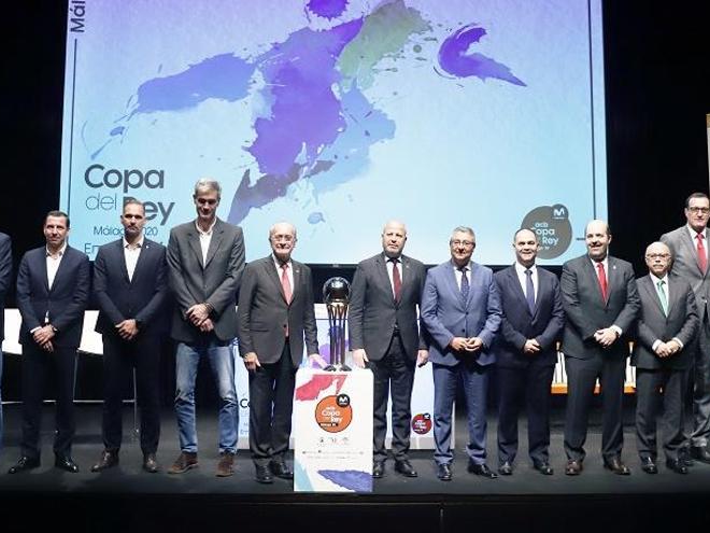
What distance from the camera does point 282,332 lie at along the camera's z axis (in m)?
4.16

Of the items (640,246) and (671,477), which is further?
(640,246)

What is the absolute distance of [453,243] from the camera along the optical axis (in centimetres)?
440

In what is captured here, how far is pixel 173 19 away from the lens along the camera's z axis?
6070 millimetres

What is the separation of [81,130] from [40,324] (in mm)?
2256

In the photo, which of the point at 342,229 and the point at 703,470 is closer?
the point at 703,470

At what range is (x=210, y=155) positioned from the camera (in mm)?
6008

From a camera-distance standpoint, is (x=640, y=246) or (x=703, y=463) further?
(x=640, y=246)

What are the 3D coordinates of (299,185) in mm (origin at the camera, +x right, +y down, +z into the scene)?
(-446, -649, 6053)

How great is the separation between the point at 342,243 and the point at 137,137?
183cm

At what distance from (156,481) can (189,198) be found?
8.69 ft

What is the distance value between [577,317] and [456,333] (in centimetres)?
70

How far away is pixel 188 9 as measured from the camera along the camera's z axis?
6090 mm

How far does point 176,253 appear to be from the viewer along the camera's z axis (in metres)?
4.30

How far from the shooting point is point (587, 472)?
14.1 feet

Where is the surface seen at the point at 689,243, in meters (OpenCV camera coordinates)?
(2.13, -0.14, 4.80)

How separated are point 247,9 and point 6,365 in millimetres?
3691

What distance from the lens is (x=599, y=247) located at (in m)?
4.38

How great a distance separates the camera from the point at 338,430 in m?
3.91

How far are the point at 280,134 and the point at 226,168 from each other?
0.51m

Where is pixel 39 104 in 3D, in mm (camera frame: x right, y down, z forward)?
(-2681, -1370, 6387)
